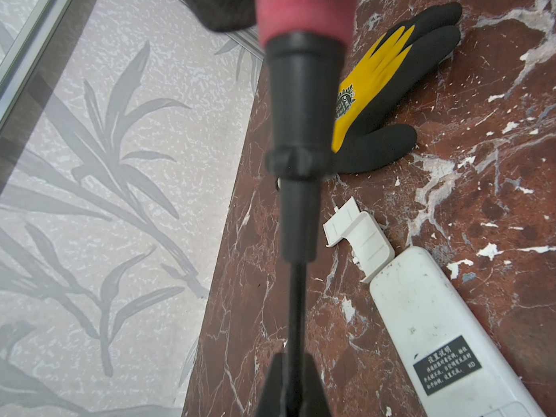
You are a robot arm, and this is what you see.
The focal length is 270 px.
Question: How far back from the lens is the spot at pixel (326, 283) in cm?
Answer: 27.9

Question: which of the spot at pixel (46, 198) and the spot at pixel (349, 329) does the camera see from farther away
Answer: spot at pixel (46, 198)

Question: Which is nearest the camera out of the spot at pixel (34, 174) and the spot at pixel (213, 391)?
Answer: spot at pixel (213, 391)

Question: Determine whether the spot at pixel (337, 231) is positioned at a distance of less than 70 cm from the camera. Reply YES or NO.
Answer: YES

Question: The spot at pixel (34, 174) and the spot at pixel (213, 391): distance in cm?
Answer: 44.2

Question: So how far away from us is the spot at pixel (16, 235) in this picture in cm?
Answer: 45.3

